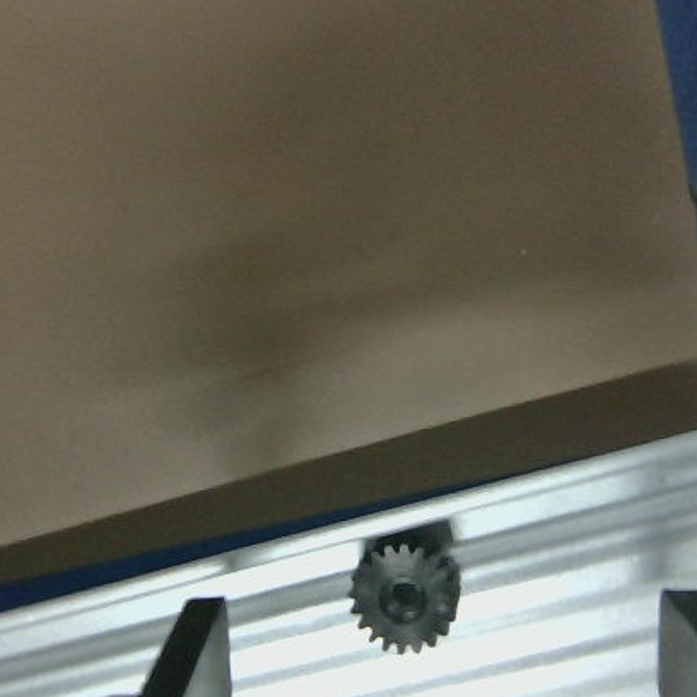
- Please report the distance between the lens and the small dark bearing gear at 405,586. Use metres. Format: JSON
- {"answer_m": 0.158}
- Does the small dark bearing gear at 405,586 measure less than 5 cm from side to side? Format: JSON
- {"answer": true}
